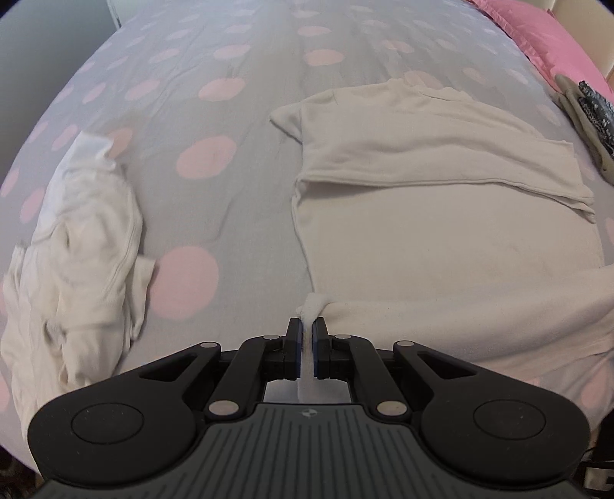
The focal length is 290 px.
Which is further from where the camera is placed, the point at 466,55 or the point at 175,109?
the point at 466,55

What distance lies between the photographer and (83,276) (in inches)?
7.92

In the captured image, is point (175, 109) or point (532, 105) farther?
point (532, 105)

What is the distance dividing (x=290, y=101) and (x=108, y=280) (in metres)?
0.32

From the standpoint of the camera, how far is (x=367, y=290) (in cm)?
24.8

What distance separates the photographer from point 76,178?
24.3 cm

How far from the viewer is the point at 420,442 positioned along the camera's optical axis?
49 millimetres

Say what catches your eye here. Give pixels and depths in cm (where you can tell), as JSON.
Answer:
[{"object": "cream sweater", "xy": [441, 230], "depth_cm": 27.2}, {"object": "pink pillow", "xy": [544, 34]}, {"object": "grey bedsheet", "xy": [238, 127], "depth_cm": 33.3}, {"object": "crumpled white garment", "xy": [77, 261], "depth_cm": 20.5}]

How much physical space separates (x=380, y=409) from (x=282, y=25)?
728 millimetres

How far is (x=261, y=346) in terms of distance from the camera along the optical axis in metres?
0.10

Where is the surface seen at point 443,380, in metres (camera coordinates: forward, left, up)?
(0.069, -0.037, -0.034)

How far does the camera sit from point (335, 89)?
0.35 metres

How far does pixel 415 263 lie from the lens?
0.26 metres

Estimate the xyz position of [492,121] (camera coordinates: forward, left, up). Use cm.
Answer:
(35.8, -29.9, 22.3)

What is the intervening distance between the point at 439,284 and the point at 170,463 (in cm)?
25.7

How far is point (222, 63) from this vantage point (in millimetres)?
417

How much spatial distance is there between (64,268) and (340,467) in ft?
0.94

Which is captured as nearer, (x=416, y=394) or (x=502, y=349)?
(x=416, y=394)
